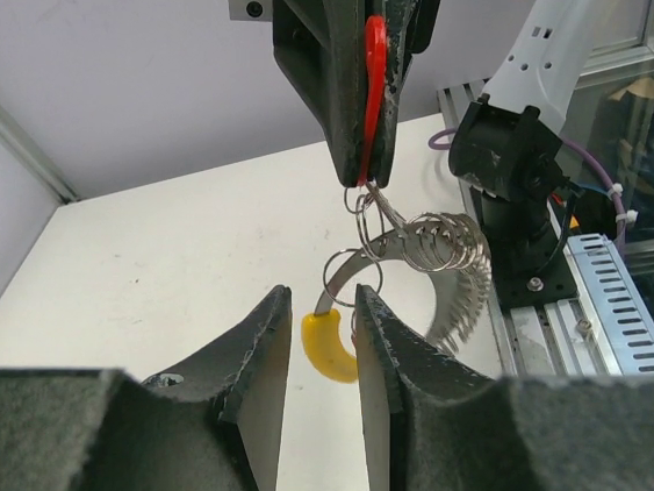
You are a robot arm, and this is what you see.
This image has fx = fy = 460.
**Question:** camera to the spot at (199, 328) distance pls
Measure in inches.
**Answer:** 20.9 inches

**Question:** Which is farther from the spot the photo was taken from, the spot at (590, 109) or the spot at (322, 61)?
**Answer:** the spot at (590, 109)

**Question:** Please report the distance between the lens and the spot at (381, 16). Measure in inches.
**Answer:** 4.3 inches

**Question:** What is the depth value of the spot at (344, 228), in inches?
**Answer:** 22.3 inches

